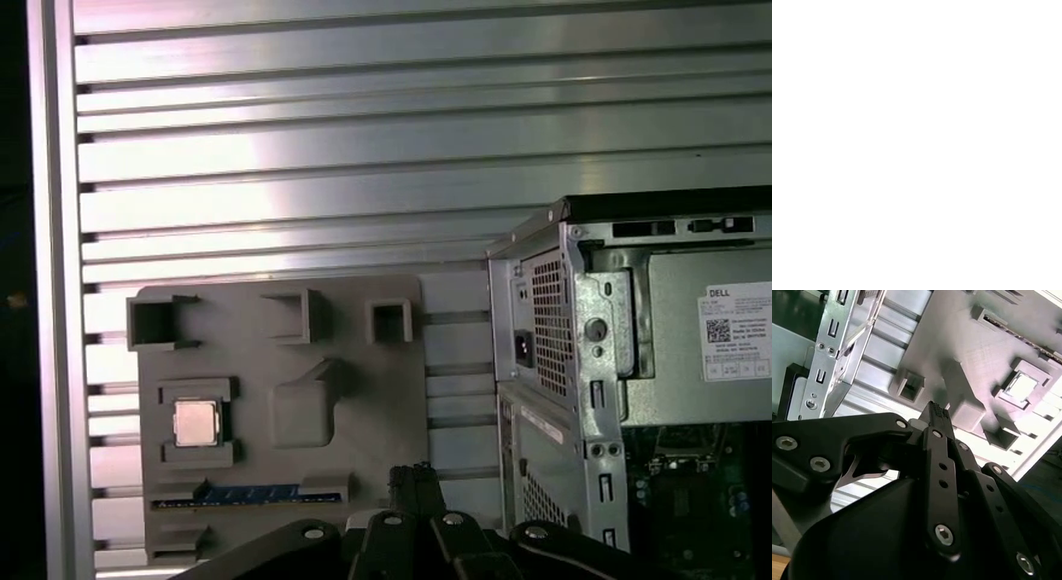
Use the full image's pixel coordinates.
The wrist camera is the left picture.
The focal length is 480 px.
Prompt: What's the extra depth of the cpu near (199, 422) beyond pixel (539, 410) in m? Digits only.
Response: 0.089

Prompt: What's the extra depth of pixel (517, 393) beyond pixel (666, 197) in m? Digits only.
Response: 0.113

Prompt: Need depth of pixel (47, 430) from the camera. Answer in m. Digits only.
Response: 0.370

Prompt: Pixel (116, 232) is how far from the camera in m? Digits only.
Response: 0.377

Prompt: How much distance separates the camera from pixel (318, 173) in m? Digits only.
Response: 0.376

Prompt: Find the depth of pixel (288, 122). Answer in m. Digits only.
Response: 0.377

